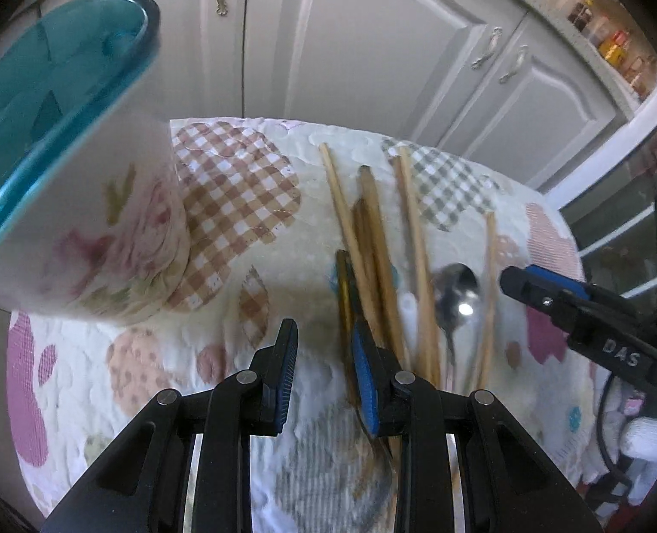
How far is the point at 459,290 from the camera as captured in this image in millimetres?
148

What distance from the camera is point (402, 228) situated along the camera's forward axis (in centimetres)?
17.6

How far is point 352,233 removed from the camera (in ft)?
0.524

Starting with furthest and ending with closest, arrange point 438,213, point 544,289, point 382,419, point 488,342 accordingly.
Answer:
1. point 438,213
2. point 488,342
3. point 544,289
4. point 382,419

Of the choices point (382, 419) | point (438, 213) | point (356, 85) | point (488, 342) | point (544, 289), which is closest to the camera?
point (382, 419)

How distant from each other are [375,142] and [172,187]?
0.168m

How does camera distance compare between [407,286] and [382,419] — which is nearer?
[382,419]

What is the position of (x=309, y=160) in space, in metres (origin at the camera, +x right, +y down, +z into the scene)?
(-0.014, -0.077, 0.181)

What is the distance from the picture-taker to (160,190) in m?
0.079

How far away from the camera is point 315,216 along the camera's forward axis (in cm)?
16.6

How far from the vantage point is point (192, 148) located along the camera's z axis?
0.165 meters

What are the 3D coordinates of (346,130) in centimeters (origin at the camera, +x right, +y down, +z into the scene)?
(1.6, -11.4, 20.2)

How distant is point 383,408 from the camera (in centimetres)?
7.1

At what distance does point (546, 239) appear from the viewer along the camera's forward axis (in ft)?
0.719

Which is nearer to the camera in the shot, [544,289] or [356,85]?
[544,289]

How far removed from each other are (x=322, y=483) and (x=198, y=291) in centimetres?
12.8

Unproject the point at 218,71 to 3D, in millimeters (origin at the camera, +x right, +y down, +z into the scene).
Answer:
(-202, -361, 360)

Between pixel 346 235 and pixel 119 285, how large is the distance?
12.5 centimetres

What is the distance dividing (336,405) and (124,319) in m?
0.120

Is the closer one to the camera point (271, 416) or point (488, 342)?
point (271, 416)

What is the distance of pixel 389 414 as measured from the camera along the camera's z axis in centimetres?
6.8

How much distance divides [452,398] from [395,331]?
0.217ft

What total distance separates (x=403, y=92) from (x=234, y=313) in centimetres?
50.9
